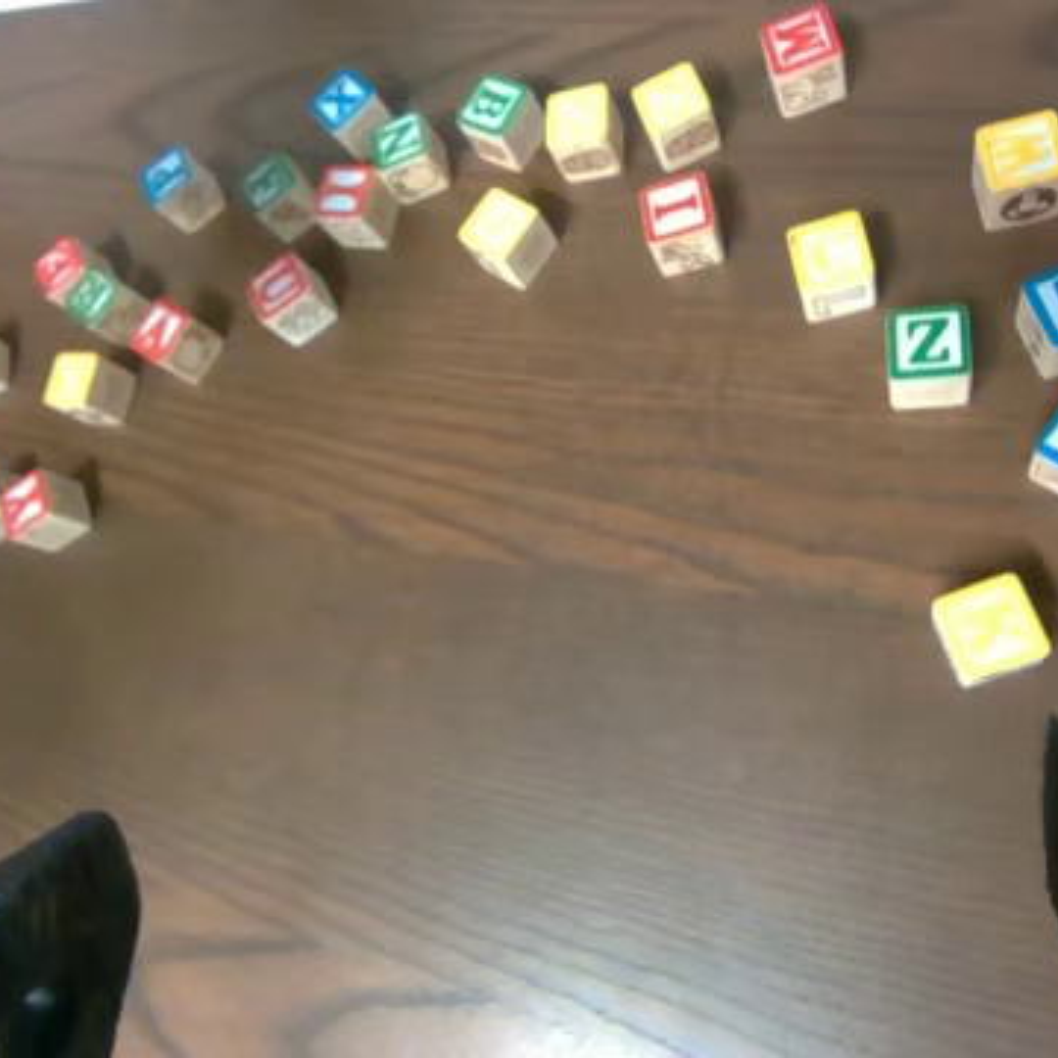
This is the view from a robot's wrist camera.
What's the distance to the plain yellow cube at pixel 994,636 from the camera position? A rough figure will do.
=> 33 cm.
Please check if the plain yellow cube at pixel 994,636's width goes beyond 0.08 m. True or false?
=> False.
